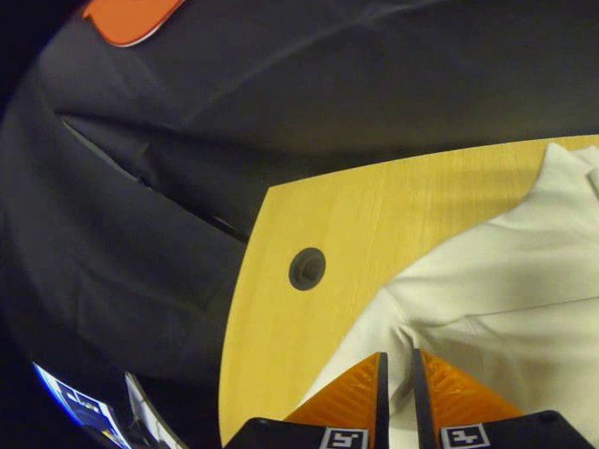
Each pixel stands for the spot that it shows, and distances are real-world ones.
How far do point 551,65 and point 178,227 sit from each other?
752 mm

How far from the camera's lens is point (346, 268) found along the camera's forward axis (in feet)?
0.960

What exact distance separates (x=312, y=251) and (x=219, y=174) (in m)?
0.287

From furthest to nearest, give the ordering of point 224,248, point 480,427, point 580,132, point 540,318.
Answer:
point 224,248
point 580,132
point 540,318
point 480,427

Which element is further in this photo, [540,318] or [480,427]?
[540,318]

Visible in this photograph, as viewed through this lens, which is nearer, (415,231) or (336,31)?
(336,31)

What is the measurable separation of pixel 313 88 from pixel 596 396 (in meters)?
0.397

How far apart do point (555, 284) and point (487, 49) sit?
0.230 meters

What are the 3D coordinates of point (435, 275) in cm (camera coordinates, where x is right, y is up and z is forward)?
(11.1, -4.9, 20.8)

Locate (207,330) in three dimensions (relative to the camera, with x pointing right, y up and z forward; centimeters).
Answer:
(-32.8, -37.3, 82.4)

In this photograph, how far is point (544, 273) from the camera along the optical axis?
0.142 m

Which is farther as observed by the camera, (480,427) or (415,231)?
(415,231)

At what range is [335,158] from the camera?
0.375m

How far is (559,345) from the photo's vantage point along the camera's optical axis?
0.355 ft

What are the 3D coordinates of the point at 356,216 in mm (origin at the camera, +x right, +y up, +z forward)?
(66, 11, 321)

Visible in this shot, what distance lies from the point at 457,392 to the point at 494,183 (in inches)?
8.98

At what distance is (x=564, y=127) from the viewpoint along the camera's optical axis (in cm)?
17.5

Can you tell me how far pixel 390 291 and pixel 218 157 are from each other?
14.91 inches

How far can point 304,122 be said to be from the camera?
1.066 ft

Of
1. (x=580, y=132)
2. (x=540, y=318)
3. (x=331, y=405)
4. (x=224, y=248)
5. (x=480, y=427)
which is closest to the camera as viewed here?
(x=480, y=427)

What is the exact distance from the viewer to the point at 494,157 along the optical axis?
0.232m

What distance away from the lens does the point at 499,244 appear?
181 millimetres

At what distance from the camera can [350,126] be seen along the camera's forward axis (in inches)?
12.07
